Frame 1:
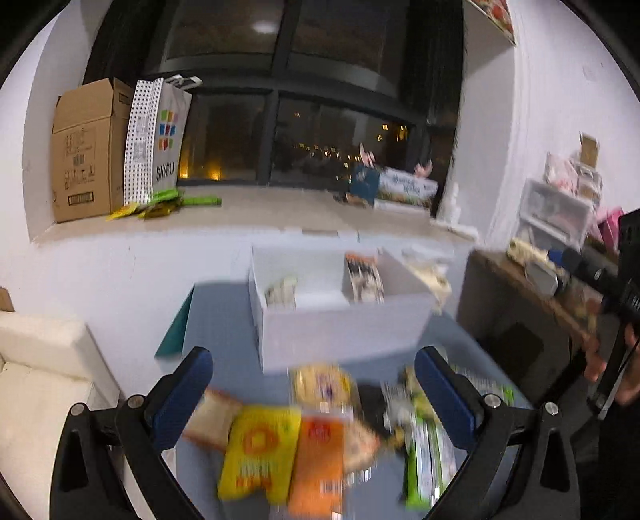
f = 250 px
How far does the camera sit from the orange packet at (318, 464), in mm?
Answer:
roughly 207 millimetres
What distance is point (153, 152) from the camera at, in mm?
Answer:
roughly 544 millimetres
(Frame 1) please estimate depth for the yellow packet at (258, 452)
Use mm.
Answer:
roughly 212 millimetres
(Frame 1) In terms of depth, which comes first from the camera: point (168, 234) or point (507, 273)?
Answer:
point (168, 234)
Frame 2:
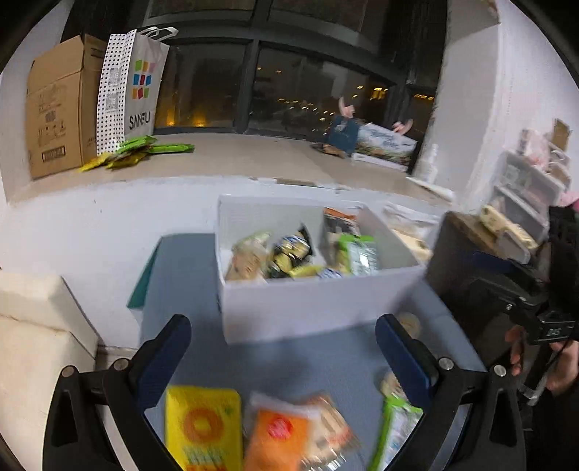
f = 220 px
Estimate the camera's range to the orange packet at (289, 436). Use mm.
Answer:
roughly 158 millimetres
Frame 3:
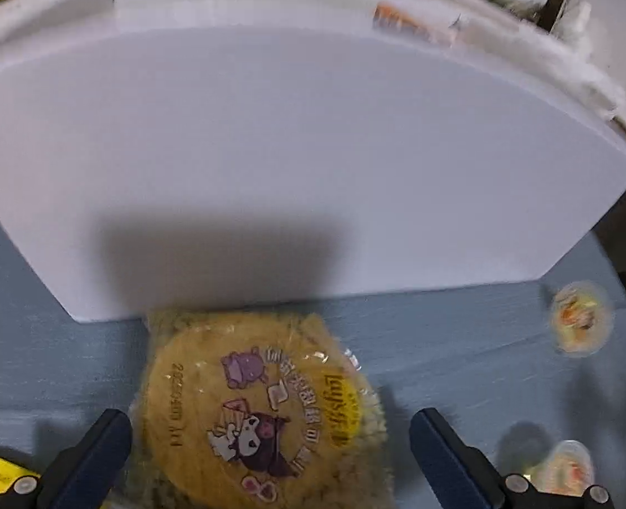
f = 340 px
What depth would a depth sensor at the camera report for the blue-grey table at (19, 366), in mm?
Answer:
roughly 106 millimetres
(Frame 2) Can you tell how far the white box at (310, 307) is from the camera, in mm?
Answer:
roughly 255 millimetres
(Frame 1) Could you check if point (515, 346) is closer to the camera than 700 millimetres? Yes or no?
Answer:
no
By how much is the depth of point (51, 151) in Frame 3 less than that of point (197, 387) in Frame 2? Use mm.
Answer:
139 millimetres
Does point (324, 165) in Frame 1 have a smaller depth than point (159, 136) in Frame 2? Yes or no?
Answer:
no
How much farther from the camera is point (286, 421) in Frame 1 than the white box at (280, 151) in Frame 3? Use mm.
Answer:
171 millimetres
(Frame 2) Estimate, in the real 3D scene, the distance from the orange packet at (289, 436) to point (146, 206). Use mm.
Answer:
roughly 451 millimetres
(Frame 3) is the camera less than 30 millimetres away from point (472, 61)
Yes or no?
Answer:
no
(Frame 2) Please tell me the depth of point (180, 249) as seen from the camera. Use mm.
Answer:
roughly 403 millimetres
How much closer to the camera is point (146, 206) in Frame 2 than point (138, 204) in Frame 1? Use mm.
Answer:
165 millimetres
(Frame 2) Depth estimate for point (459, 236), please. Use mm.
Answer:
roughly 742 millimetres
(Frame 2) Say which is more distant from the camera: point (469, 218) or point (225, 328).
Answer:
point (469, 218)
